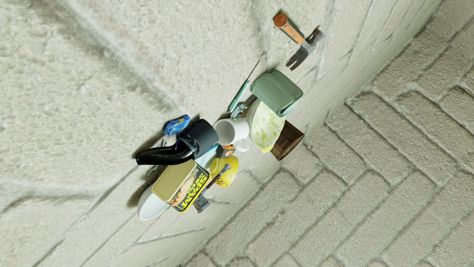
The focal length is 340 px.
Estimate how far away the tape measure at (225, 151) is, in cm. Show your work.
Edges: (216, 151), (235, 151)
Actual size across the line of sight ≈ 6.3 cm
Size in pixels = 235 − 216 = 19 px
Distance from the camera = focal length × actual size / size in pixels = 340 × 6.3 / 19 = 112.7 cm
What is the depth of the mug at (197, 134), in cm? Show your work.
Edges: (187, 145), (212, 126)
Actual size across the line of sight ≈ 7.9 cm
Size in pixels = √((212 − 187)² + (145 − 126)²) = 31 px
Distance from the camera = focal length × actual size / size in pixels = 340 × 7.9 / 31 = 86.6 cm
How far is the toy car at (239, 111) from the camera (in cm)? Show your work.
Edges: (244, 103), (231, 118)
Actual size across the line of sight ≈ 5.8 cm
Size in pixels = √((244 − 231)² + (118 − 103)²) = 20 px
Distance from the camera = focal length × actual size / size in pixels = 340 × 5.8 / 20 = 98.6 cm
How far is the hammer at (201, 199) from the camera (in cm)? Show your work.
Edges: (230, 165), (196, 210)
Actual size across the line of sight ≈ 18.6 cm
Size in pixels = √((230 − 196)² + (210 − 165)²) = 56 px
Distance from the camera = focal length × actual size / size in pixels = 340 × 18.6 / 56 = 112.9 cm
